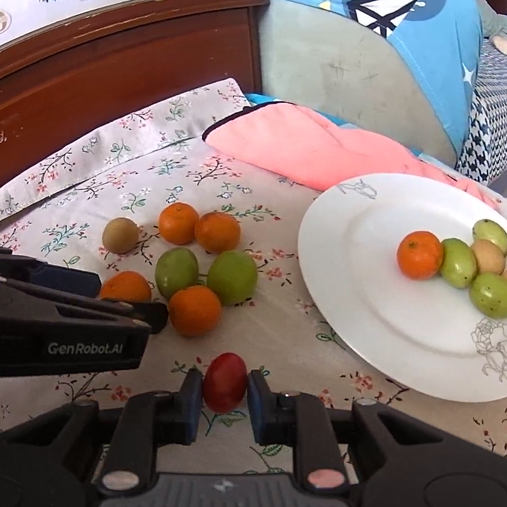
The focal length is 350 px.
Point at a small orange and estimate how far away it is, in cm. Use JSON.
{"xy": [194, 309], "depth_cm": 19.0}
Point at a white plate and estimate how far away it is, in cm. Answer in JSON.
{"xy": [421, 332], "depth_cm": 18.2}
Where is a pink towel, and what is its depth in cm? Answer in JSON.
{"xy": [288, 139], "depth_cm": 30.6}
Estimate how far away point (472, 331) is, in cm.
17.7
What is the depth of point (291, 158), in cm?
29.5
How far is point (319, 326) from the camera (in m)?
0.196
